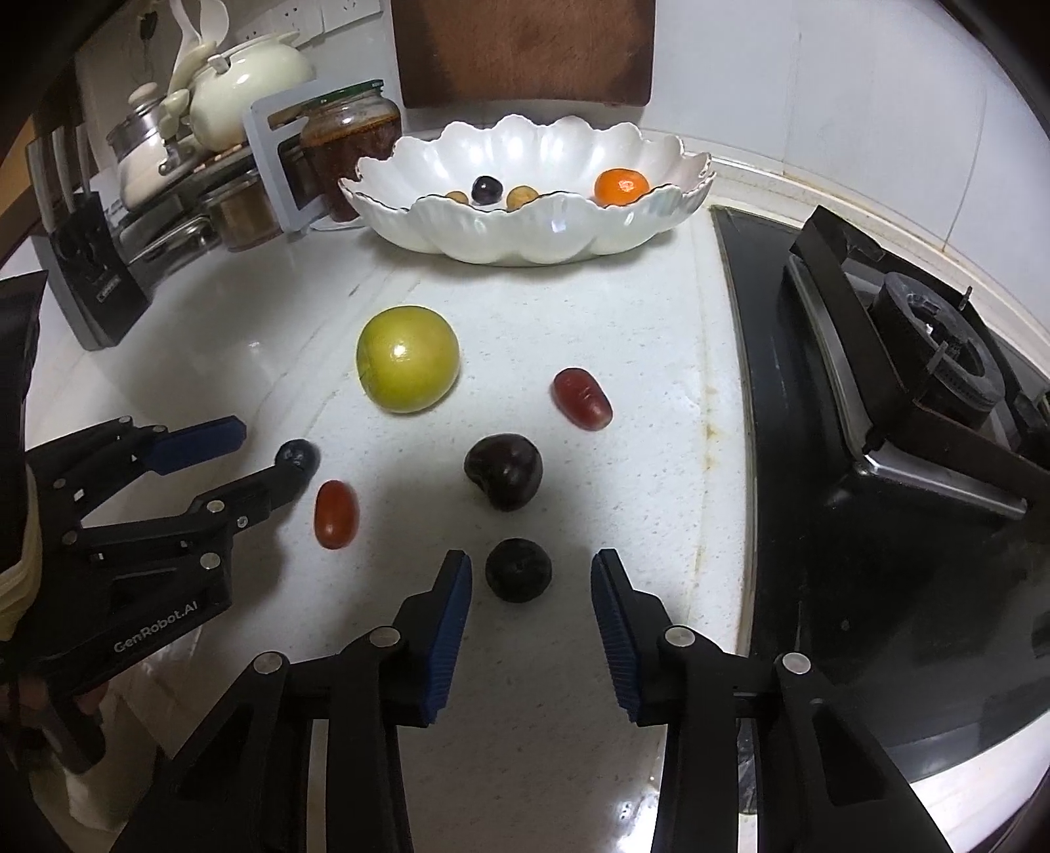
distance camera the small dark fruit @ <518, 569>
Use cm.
12.9 centimetres
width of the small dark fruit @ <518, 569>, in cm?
2.3 centimetres
